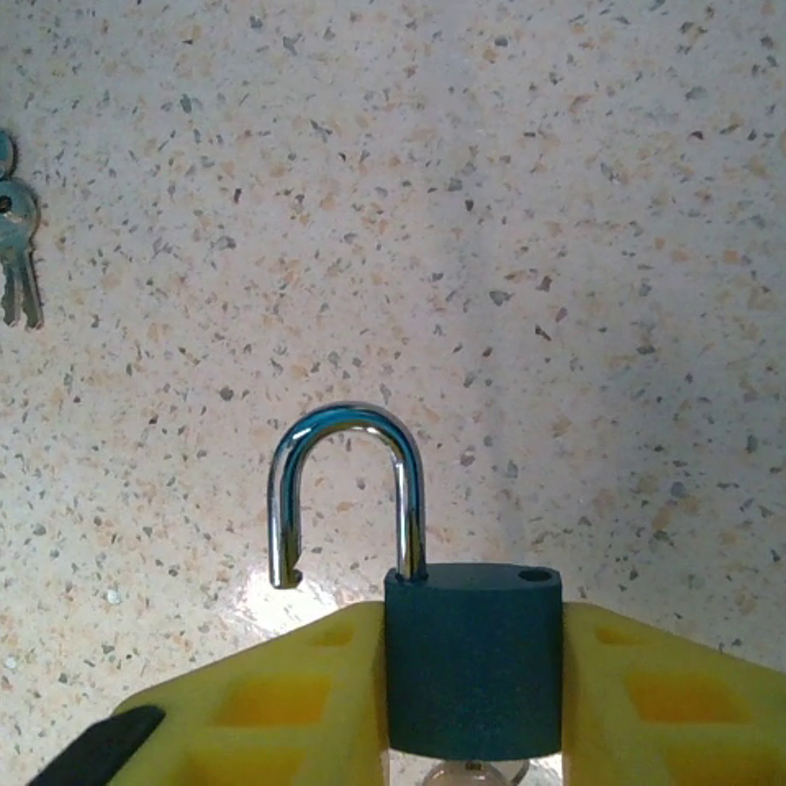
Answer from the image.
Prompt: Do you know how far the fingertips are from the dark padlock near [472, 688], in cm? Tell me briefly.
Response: The dark padlock near [472, 688] sits 1.3 cm from the gripper's fingertips.

